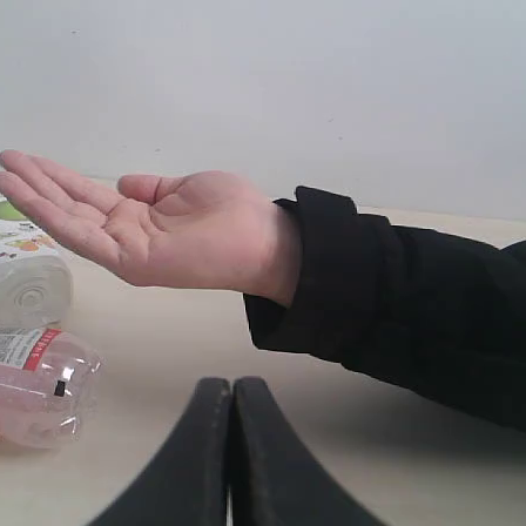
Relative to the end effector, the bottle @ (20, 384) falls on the left.
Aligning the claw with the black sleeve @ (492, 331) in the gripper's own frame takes 0.129 m right and 0.059 m down.
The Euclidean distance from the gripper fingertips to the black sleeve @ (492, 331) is 0.205 m.
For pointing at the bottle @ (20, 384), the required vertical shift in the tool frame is down.
